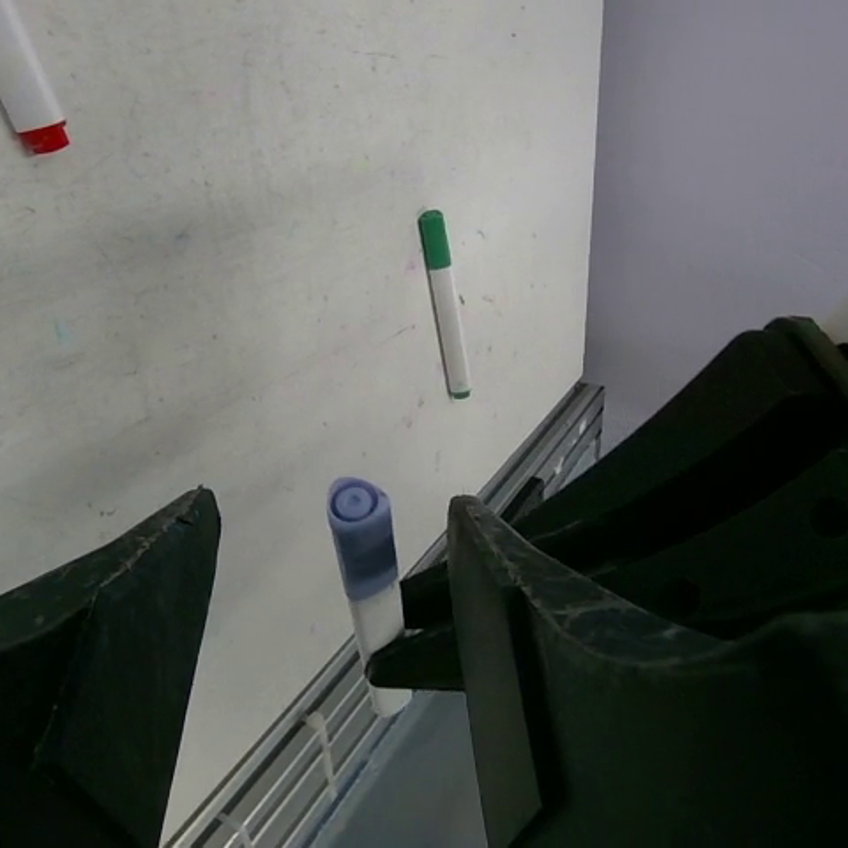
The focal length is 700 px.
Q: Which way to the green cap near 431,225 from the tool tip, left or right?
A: With the gripper as reference, the green cap near 431,225 sits to the right.
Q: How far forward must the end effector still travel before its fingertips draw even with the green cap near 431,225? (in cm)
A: The remaining forward travel before the fingers are even with the green cap near 431,225 is 23.7 cm.
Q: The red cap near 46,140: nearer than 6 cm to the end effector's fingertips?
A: No.
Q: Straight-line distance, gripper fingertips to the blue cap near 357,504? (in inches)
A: Right now, the blue cap near 357,504 is 0.5 in from the gripper tips.
